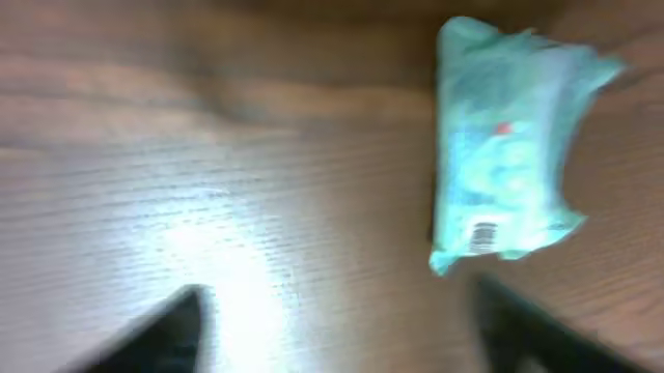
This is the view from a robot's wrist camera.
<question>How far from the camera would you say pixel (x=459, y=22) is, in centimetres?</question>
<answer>Maybe 14.7 centimeters.</answer>
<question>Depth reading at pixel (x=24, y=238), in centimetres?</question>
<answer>14.1 centimeters.</answer>
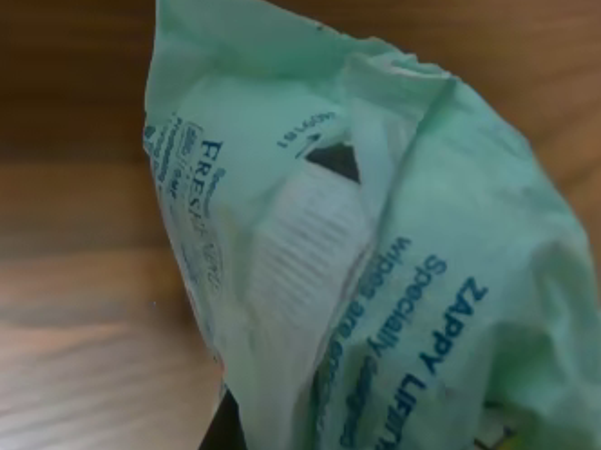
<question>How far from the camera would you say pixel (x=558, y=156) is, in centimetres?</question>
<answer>Maybe 25.4 centimeters.</answer>
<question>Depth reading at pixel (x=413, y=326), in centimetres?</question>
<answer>6.3 centimeters.</answer>
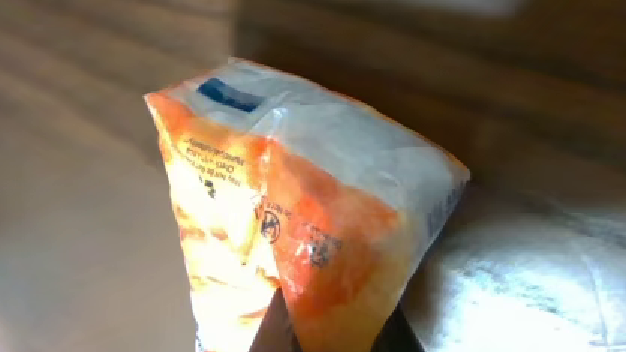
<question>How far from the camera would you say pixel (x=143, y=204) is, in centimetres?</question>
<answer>Maybe 15.4 centimeters.</answer>
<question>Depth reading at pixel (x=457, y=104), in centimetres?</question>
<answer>8.3 centimeters.</answer>
